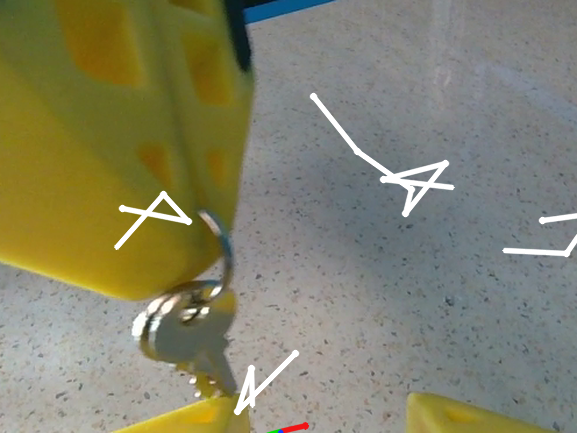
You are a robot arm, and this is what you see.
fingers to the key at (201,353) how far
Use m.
approximately 0.036 m
